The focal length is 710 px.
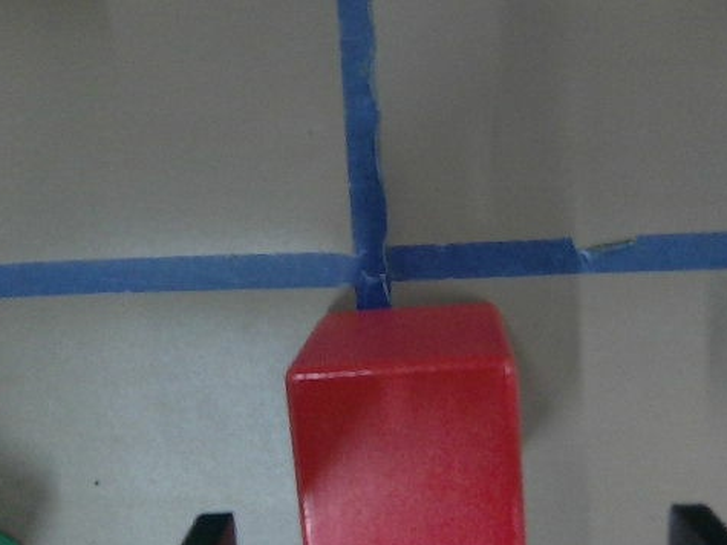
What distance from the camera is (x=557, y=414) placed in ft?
0.641

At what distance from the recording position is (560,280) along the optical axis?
0.188m

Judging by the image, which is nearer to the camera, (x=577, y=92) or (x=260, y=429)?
(x=577, y=92)

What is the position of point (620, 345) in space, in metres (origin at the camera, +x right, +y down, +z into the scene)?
(0.069, 0.020, 0.189)

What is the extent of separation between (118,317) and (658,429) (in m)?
0.154

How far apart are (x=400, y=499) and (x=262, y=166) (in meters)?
0.094

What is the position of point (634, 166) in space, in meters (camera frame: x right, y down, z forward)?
(0.070, -0.027, 0.180)

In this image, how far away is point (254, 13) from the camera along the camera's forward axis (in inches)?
7.31

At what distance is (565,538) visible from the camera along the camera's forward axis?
0.202m

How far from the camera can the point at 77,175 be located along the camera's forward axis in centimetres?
20.0

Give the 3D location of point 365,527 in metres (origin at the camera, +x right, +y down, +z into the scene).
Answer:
(0.000, 0.055, 0.155)

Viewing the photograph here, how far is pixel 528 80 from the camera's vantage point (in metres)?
0.180

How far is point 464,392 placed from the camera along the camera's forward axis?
147 millimetres

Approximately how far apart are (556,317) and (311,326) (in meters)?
0.067

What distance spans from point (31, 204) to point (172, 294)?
0.047m

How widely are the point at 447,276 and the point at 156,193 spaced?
8.3 cm

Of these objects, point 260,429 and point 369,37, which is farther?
point 260,429

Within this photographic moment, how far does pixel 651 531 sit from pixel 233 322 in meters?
0.132

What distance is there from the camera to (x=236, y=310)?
0.202 meters

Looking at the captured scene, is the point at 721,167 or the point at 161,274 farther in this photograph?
the point at 161,274

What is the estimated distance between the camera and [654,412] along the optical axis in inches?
7.55
